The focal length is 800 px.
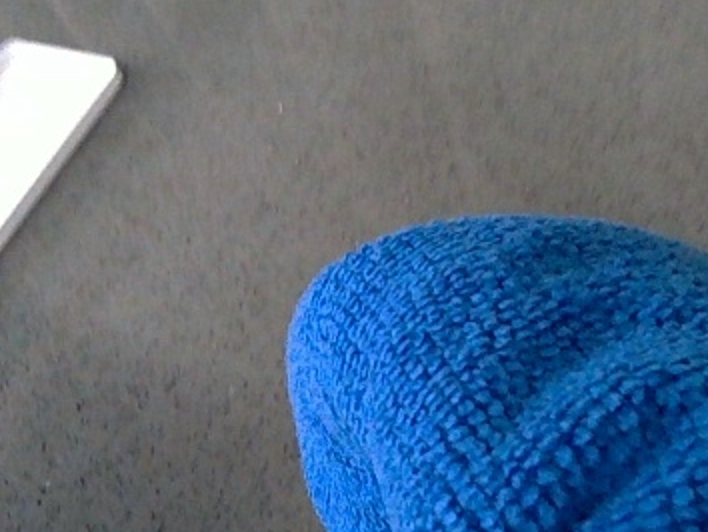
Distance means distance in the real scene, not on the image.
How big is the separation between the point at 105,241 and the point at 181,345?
94 millimetres

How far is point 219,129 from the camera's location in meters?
0.473

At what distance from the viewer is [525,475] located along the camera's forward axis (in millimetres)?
64

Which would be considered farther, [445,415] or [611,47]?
[611,47]

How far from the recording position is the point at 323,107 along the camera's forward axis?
17.92 inches

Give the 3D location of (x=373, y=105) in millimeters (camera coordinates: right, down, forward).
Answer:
(11, -87, 443)

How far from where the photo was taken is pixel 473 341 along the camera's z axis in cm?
7.8

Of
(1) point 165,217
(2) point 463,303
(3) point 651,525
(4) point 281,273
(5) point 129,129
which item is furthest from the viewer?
(5) point 129,129

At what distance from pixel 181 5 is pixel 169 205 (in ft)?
0.569

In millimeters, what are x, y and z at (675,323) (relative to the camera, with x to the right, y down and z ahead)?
(32, 6, 77)

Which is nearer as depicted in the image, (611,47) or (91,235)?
(611,47)

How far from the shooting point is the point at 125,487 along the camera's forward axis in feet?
1.185

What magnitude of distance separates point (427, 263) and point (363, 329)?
0.035 feet

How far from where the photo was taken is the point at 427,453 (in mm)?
72

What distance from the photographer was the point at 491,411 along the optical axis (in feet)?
0.232

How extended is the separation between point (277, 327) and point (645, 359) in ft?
1.049

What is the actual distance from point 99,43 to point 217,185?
180 mm

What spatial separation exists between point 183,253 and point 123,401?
8.5cm

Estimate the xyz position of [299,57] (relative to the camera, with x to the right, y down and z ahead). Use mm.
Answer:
(-32, -123, 486)

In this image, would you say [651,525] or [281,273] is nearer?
[651,525]

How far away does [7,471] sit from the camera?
0.388 metres

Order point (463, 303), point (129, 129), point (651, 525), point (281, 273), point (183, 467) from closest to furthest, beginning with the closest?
point (651, 525) → point (463, 303) → point (183, 467) → point (281, 273) → point (129, 129)

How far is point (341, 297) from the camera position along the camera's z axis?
0.328 ft
